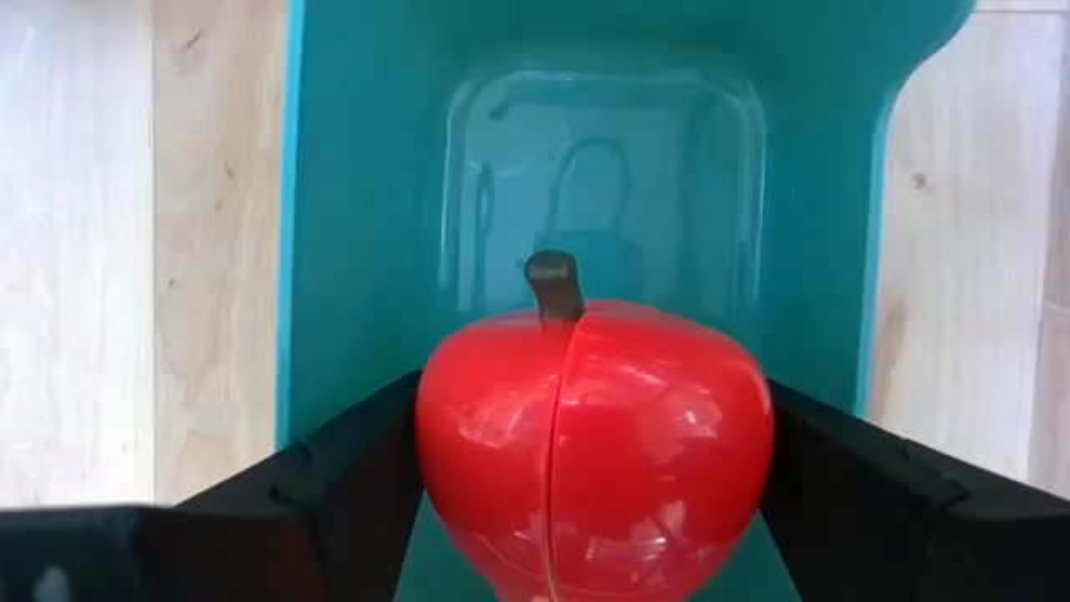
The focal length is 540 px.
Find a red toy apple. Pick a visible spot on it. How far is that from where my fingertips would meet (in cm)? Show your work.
Where the fingertips would meet: at (589, 401), depth ≈ 11.0 cm
Red toy apple: at (594, 452), depth ≈ 6.7 cm
Ahead = object depth - fingertip depth = 6.7 - 11.0 = -4.3 cm
Right of the fingertips ≈ -0.3 cm
Down from the fingertips ≈ -0.1 cm
Distance = √(ahead² + right² + down²) = √((-4.3)² + (-0.3)² + (-0.1)²) = 4.3 cm
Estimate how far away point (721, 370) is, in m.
0.075
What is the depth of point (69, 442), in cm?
14.7
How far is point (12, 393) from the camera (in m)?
0.147
